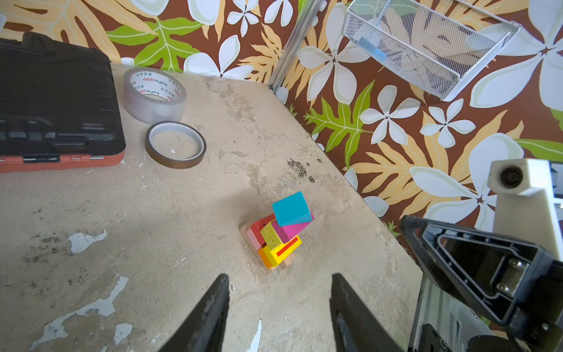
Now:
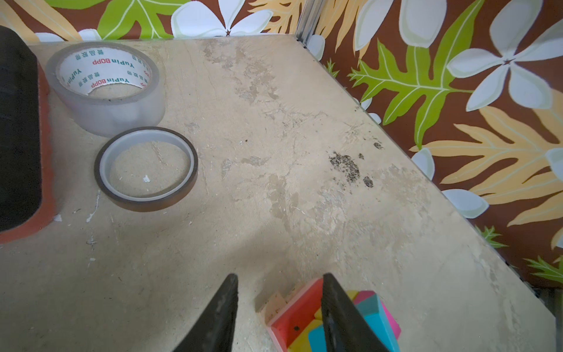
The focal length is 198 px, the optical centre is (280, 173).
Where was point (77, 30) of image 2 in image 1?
[121, 57]
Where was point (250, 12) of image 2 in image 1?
[238, 65]
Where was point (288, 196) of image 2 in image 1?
[260, 177]
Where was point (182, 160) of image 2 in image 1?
[194, 145]
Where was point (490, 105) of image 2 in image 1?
[382, 141]
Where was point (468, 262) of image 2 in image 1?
[371, 233]
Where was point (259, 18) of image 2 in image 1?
[244, 69]
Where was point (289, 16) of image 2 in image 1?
[264, 72]
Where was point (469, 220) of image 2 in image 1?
[378, 216]
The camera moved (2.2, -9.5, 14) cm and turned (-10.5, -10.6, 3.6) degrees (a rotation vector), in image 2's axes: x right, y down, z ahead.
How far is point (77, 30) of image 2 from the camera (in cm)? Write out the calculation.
In image 1: (121, 57)
Lens distortion: small, but non-square pixels can throw off triangulation
Depth by eye ≈ 29.0 cm
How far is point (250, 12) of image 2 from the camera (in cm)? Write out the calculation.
In image 1: (238, 65)
Lens distortion: small, but non-square pixels can throw off triangulation
Depth by eye ≈ 42.7 cm
